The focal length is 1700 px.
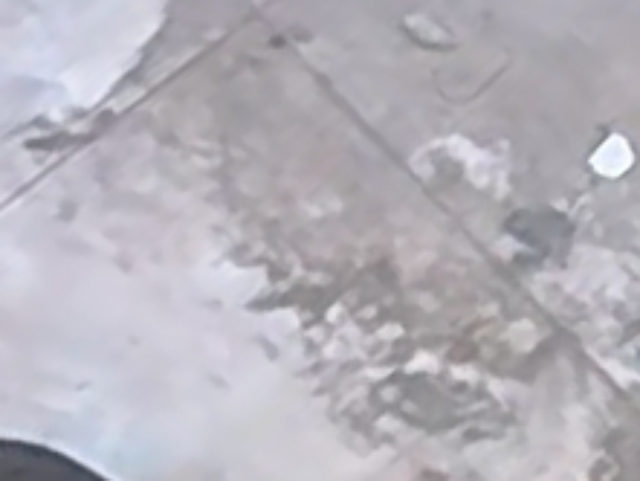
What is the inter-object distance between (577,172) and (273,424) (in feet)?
0.602

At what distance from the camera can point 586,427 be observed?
756 millimetres

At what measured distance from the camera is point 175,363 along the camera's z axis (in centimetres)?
79.0

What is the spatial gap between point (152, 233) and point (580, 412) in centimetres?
21.9

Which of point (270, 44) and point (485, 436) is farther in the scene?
point (270, 44)

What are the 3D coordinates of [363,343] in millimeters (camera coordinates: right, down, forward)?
(20, 47, 784)

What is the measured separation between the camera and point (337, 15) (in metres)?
0.848

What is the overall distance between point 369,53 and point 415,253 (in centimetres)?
10.8

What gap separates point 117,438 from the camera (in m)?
0.780

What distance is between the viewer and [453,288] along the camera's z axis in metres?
0.790

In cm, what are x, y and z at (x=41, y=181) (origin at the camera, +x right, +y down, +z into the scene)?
(-13.2, -2.9, 83.9)

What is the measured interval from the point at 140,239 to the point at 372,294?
113 mm

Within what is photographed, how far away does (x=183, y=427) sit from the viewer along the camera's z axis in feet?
2.556

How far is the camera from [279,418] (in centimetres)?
77.7

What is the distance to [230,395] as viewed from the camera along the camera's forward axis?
782mm

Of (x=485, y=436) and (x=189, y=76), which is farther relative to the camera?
(x=189, y=76)

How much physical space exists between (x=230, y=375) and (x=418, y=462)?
3.73 inches

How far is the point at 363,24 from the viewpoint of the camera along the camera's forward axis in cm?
84.5

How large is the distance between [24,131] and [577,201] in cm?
27.1

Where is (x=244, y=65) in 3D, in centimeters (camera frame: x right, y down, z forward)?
(-3.7, -8.6, 84.7)
